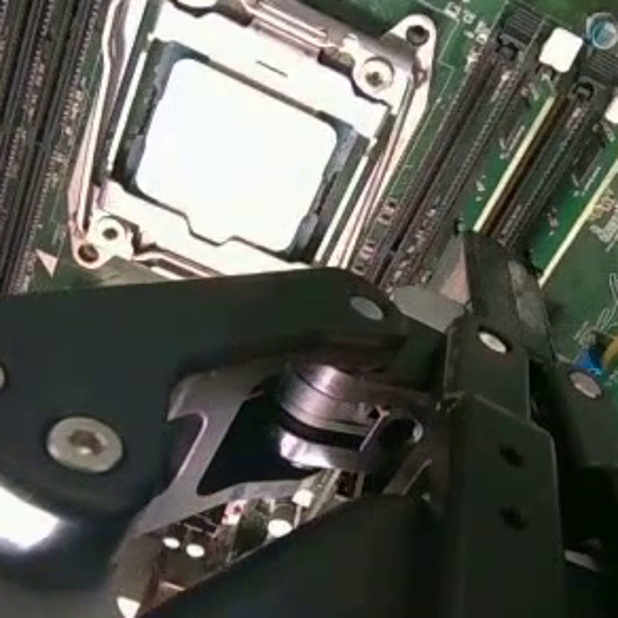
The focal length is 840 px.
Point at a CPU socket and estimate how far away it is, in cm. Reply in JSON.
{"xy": [250, 128], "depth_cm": 20.7}
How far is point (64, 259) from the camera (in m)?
0.235
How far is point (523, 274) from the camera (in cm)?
16.1
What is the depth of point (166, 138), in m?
0.209
